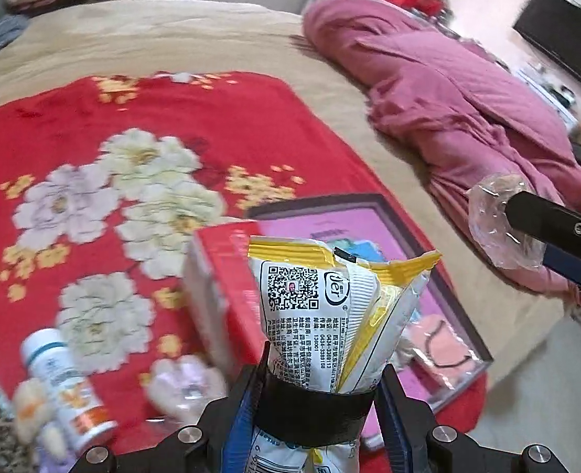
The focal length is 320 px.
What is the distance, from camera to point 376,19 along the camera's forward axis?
0.89m

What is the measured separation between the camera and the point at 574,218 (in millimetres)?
94

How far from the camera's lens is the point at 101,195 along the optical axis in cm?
38.2

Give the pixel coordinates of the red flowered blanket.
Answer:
(11, 138)

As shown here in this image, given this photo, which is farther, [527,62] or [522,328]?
[527,62]

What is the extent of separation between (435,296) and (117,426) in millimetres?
418

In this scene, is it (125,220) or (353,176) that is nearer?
(125,220)

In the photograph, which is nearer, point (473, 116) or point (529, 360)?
point (473, 116)

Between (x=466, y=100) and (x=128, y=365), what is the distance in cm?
91.8

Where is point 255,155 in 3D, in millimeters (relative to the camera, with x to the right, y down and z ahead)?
(-58, -132, 517)

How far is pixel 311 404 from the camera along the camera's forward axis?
0.09 m

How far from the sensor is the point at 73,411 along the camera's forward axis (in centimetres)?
18.6

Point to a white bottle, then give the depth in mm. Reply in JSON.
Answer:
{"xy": [64, 380], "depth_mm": 200}

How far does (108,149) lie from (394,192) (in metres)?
0.49

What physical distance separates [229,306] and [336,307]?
0.17 m

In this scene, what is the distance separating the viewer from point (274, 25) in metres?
1.20

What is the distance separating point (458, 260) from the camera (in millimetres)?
505

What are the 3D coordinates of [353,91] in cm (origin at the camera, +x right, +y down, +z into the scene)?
(17.3, -43.1, 87.5)

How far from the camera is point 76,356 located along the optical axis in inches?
9.70
